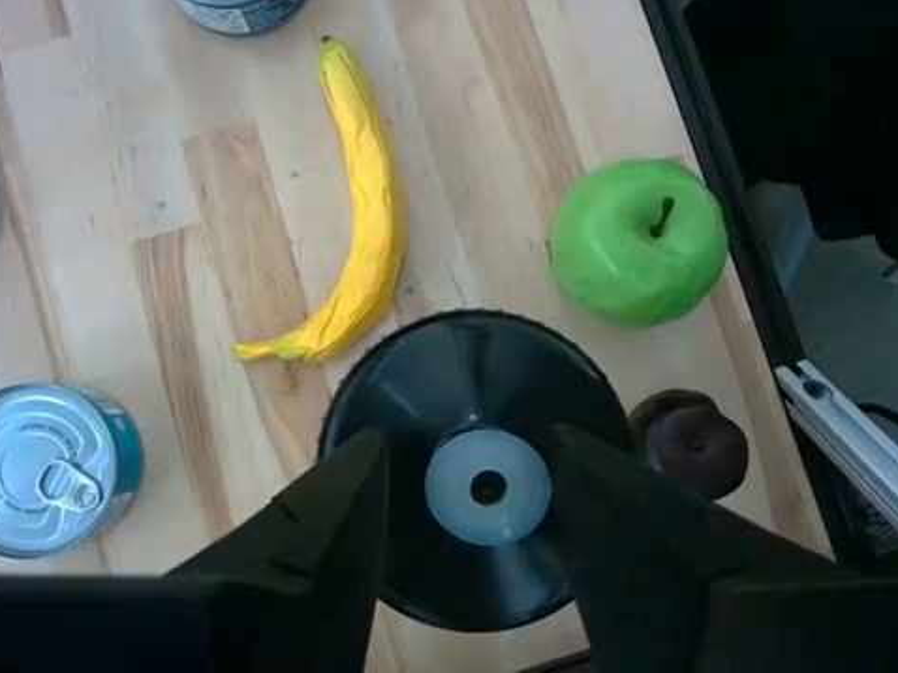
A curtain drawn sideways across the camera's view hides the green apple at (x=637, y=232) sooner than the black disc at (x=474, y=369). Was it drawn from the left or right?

Right.

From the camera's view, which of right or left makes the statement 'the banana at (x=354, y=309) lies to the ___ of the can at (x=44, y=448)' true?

Right.

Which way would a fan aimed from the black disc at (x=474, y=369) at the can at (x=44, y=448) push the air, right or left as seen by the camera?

Left.

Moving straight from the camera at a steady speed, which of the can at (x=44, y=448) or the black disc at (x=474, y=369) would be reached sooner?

The black disc.

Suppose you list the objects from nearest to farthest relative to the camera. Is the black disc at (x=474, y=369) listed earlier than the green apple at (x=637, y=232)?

Yes.

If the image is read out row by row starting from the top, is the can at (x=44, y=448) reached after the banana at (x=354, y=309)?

Yes.

